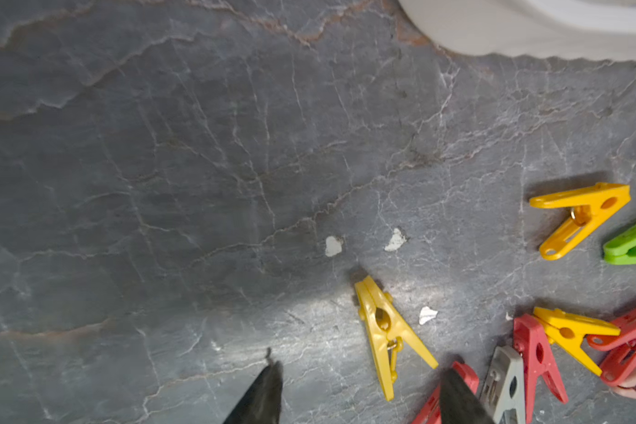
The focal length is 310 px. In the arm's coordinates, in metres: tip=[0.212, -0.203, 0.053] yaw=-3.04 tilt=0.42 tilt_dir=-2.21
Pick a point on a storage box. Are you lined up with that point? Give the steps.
Storage box: pixel (481, 16)
Spot straight below the gripper: (327, 308)
Gap right in the image ≈ 0.041 m
Gap up in the image ≈ 0.103 m
Image right, in the arm's axes = (cos(yaw), sin(yaw)) = (cos(-3.04), sin(-3.04)) = (-0.995, -0.101)
Image up, in the arm's axes = (-sin(yaw), cos(yaw)) = (0.101, -0.995)
Move = gap right * image right + gap up * image up = 0.041 * (-0.995, -0.101) + 0.103 * (0.101, -0.995) = (-0.030, -0.107) m
New position = tip + move = (0.212, -0.203) + (-0.030, -0.107) = (0.182, -0.310) m
Length of the move = sqrt((-0.030)^2 + (-0.107)^2) = 0.111 m
Lined up (within 0.02 m)? 0.111 >= 0.02, so no
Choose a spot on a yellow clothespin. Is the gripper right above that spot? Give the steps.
Yellow clothespin: pixel (386, 334)
Spot straight below the gripper: (327, 308)
Gap right in the image ≈ 0.023 m
Gap up in the image ≈ -0.008 m
Image right, in the arm's axes = (cos(yaw), sin(yaw)) = (cos(-3.04), sin(-3.04)) = (-0.995, -0.101)
Image up, in the arm's axes = (-sin(yaw), cos(yaw)) = (0.101, -0.995)
Move = gap right * image right + gap up * image up = 0.023 * (-0.995, -0.101) + (-0.008) * (0.101, -0.995) = (-0.024, 0.006) m
New position = tip + move = (0.212, -0.203) + (-0.024, 0.006) = (0.188, -0.197) m
Length of the move = sqrt((-0.024)^2 + 0.006^2) = 0.025 m
Lined up (within 0.02 m)? 0.025 >= 0.02, so no
